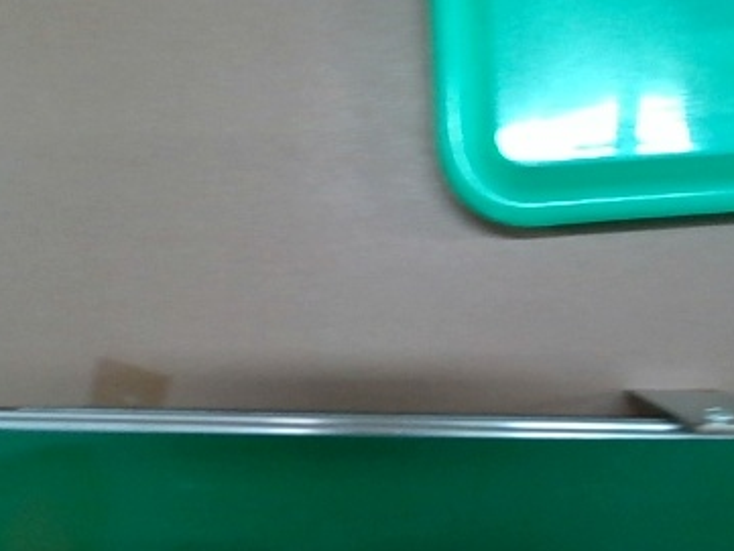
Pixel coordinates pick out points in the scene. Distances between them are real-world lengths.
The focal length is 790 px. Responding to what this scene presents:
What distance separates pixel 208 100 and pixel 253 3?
3.8 centimetres

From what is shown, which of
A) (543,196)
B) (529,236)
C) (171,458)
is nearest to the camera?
(171,458)

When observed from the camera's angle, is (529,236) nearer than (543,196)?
No

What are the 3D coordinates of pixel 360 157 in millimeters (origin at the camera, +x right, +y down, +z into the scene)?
(-2, -42, 293)

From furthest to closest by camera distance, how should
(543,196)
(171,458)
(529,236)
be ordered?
(529,236) > (543,196) > (171,458)

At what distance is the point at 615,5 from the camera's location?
285mm

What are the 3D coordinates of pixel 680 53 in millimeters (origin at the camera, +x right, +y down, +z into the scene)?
(110, -77, 283)

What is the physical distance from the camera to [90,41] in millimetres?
301

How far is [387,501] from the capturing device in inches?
8.81

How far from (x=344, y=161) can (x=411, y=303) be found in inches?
2.27

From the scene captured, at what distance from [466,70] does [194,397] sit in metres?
0.155

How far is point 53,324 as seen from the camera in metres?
0.305

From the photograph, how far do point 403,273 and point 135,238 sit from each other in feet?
0.336

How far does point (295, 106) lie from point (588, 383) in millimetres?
148

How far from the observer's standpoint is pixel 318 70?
0.965ft

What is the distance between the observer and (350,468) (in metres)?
0.224

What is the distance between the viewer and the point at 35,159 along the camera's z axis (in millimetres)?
304

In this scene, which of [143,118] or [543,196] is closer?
[543,196]

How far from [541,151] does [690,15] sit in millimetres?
69

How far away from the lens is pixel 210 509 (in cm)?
22.8

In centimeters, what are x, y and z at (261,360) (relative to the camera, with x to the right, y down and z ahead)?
(-4.0, 3.3, 29.8)

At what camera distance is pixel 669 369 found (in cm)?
28.5

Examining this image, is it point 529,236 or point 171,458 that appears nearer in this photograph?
point 171,458
